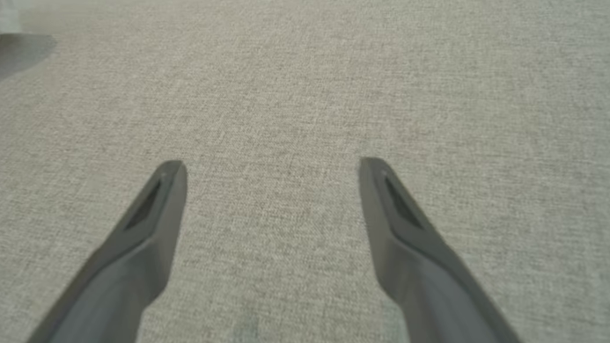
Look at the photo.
farther from camera (pixel column 263, row 113 vs pixel column 572, row 138)	pixel column 263, row 113
farther from viewpoint pixel column 250, row 290 vs pixel column 113, row 151	pixel column 113, row 151
far object pixel column 247, row 278 vs pixel column 303, row 15	pixel column 303, row 15
3D distance between pixel column 565, row 53 and pixel column 113, row 151	22.3 centimeters
pixel column 565, row 53 distance from viewpoint	21.3 centimeters
pixel column 250, row 290 distance from pixel column 572, row 138	13.5 centimeters
d(pixel column 263, row 113, pixel column 247, row 278)	8.7 centimeters
